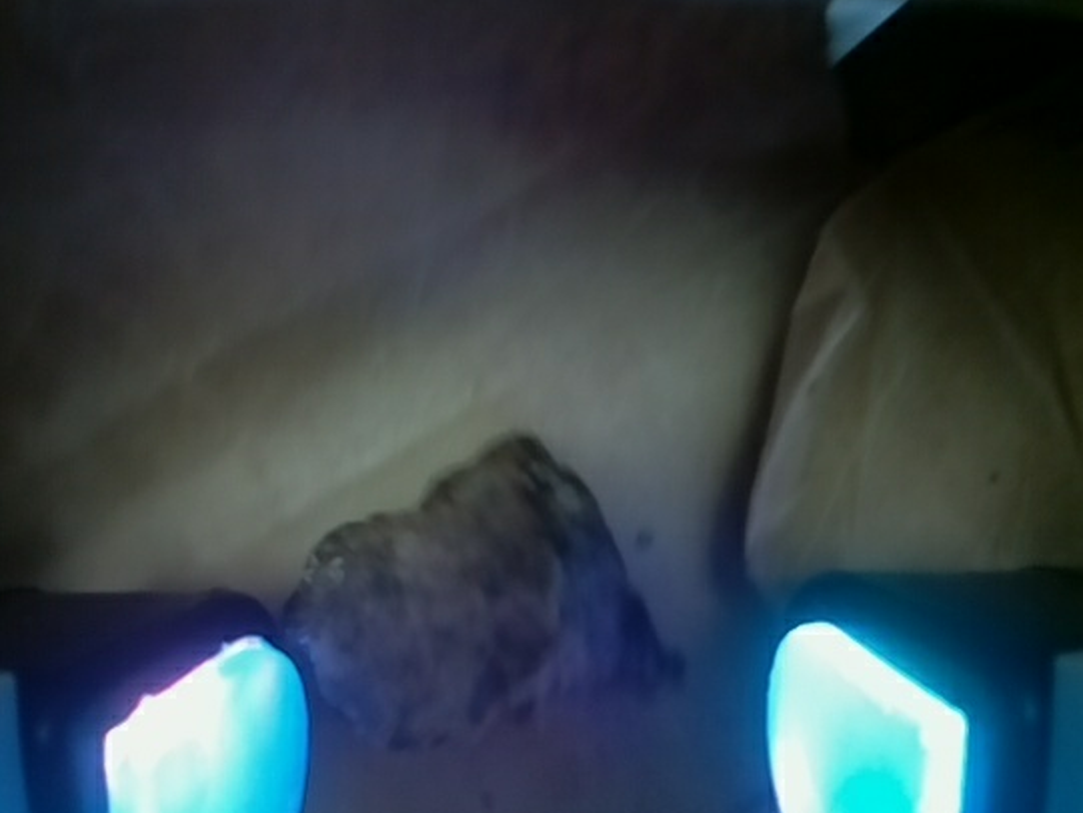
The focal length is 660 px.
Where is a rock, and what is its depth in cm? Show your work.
Pixel: (445, 615)
Endpoints: (326, 701), (616, 546)
Size in the image = sqrt((616 - 326)**2 + (701 - 546)**2) = 329 px
Real size ~ 4.0 cm
Depth = focal length * real size / size in the image = 660 * 4.0 / 329 = 8.0 cm
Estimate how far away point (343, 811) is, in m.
0.079
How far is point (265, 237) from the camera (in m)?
0.078
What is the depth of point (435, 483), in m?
0.084
